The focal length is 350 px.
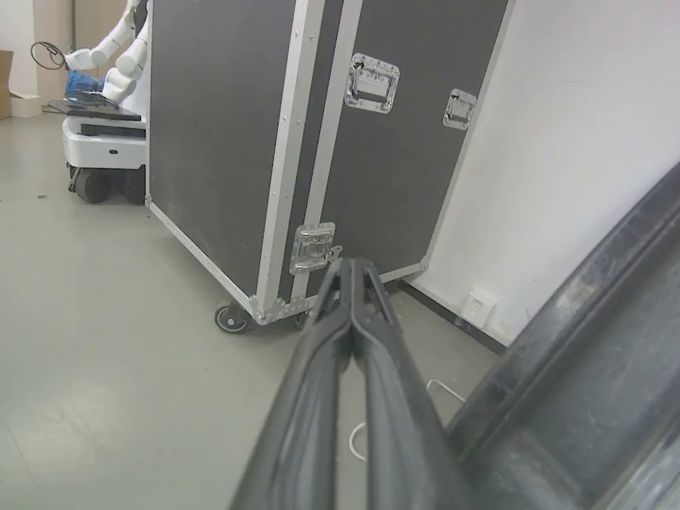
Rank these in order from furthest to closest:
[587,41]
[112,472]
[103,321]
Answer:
[103,321]
[587,41]
[112,472]

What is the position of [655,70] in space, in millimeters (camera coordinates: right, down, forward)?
(758, -445, 754)

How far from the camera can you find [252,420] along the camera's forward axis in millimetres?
800

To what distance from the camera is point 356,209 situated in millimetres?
908

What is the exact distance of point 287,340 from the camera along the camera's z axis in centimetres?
107.0

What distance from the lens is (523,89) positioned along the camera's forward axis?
99.3cm

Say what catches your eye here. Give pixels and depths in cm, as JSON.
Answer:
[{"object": "black case", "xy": [224, 142], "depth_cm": 87.0}]

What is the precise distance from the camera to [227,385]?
880mm

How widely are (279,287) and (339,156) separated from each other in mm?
341

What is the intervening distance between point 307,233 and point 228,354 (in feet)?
1.398

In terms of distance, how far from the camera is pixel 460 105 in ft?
3.361

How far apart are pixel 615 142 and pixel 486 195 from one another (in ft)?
1.251

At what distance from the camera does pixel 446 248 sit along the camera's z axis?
128.1 centimetres

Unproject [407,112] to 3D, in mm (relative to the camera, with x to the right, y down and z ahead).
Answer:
(174, -368, 883)

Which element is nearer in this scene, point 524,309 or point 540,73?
point 540,73

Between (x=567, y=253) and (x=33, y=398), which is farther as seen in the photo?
(x=567, y=253)

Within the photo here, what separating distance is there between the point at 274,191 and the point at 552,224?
0.809 meters

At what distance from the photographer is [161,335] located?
100.6 cm
